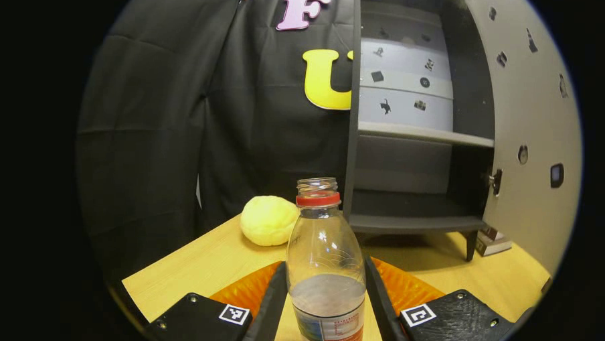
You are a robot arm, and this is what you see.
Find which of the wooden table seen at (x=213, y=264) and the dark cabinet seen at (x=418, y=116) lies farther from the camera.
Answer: dark cabinet
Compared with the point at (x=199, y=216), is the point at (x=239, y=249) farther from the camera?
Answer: No.
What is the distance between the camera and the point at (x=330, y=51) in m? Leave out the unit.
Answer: 0.823
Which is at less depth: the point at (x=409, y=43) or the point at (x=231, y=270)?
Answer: point at (x=231, y=270)
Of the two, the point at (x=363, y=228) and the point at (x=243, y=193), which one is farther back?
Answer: point at (x=243, y=193)
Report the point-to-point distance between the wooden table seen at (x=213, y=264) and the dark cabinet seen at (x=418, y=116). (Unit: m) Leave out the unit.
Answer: 0.774
